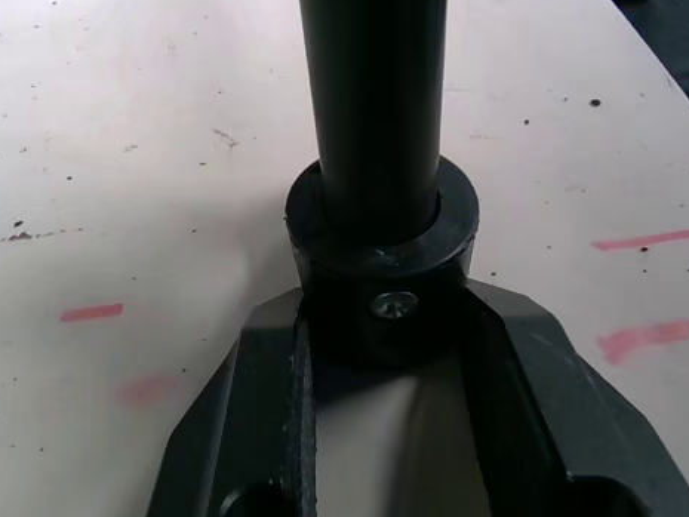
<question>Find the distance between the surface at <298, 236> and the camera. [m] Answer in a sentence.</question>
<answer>The surface at <298, 236> lies at roughly 0.083 m from the camera.</answer>
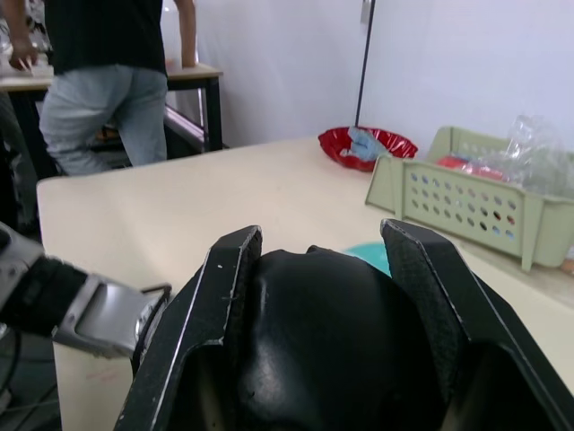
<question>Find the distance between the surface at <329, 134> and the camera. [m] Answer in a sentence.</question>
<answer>The surface at <329, 134> lies at roughly 0.891 m from the camera.</answer>
